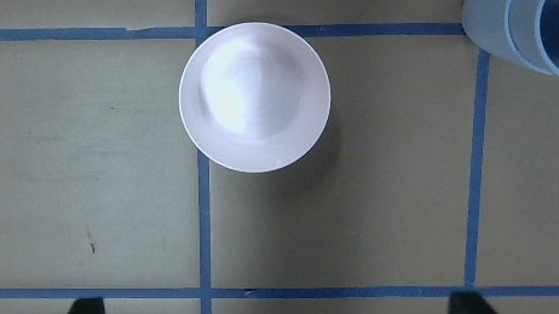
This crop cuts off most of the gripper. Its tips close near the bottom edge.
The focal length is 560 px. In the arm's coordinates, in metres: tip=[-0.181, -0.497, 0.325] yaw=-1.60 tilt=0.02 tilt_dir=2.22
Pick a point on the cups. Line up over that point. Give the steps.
Cups: pixel (553, 21)
Spot straight below the gripper: (251, 125)
Gap right in the picture ≈ 0.233 m
Gap up in the picture ≈ 0.084 m
Picture right, in the arm's axes = (cos(yaw), sin(yaw)) = (cos(-1.60), sin(-1.60)) = (-0.029, -1.000)
Picture up, in the arm's axes = (-sin(yaw), cos(yaw)) = (1.000, -0.029)
Move = gap right * picture right + gap up * picture up = 0.233 * (-0.029, -1.000) + 0.084 * (1.000, -0.029) = (0.077, -0.235) m
Goal = tip + move = (-0.181, -0.497) + (0.077, -0.235) = (-0.104, -0.732) m
Length of the move = sqrt(0.077^2 + (-0.235)^2) = 0.247 m
Lined up before the move (within 0.02 m)? 0.247 >= 0.02, so no
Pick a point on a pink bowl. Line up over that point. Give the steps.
Pink bowl: pixel (254, 96)
Spot straight below the gripper: (251, 125)
Gap right in the picture ≈ 0.003 m
Gap up in the picture ≈ 0.026 m
Picture right, in the arm's axes = (cos(yaw), sin(yaw)) = (cos(-1.60), sin(-1.60)) = (-0.029, -1.000)
Picture up, in the arm's axes = (-sin(yaw), cos(yaw)) = (1.000, -0.029)
Move = gap right * picture right + gap up * picture up = 0.003 * (-0.029, -1.000) + 0.026 * (1.000, -0.029) = (0.026, -0.004) m
Goal = tip + move = (-0.181, -0.497) + (0.026, -0.004) = (-0.155, -0.501) m
Length of the move = sqrt(0.026^2 + (-0.004)^2) = 0.026 m
Lined up before the move (within 0.02 m)? 0.026 >= 0.02, so no
